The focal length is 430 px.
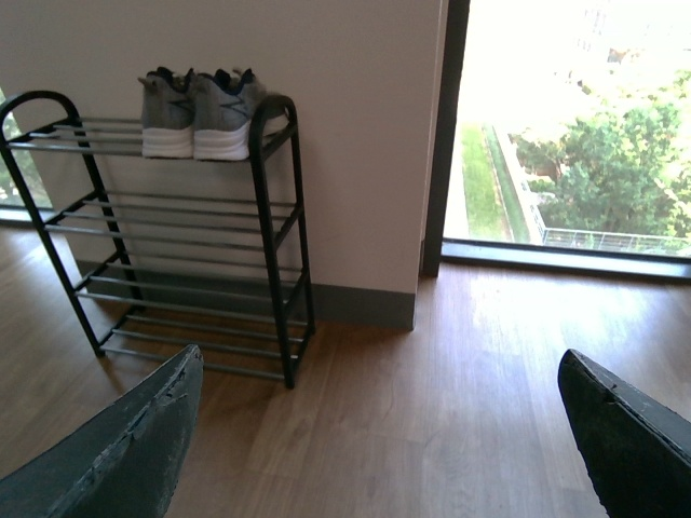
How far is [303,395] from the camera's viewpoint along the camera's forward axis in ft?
3.04

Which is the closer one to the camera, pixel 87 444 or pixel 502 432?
pixel 87 444

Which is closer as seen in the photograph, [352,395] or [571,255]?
[352,395]

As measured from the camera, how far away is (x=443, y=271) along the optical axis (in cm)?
129.6

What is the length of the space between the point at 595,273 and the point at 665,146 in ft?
1.32

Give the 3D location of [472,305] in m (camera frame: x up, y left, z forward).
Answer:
(-0.115, -0.345, 1.169)

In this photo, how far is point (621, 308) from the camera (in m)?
1.16

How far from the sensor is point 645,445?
74mm

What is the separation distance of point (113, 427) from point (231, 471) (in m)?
0.82

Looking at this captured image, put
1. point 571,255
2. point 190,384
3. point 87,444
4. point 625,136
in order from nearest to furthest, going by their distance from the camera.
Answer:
point 87,444
point 190,384
point 625,136
point 571,255

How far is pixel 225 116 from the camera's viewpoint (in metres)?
0.63

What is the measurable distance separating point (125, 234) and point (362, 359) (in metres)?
0.62

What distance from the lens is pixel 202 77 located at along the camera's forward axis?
0.62 metres

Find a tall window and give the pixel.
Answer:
[561, 130]

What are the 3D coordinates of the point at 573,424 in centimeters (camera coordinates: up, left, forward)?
(-3.6, -5.0, 9.4)

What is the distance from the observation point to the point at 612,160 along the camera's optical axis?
111.5 cm

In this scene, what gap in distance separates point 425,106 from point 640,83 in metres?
0.62

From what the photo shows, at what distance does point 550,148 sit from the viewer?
3.711 feet
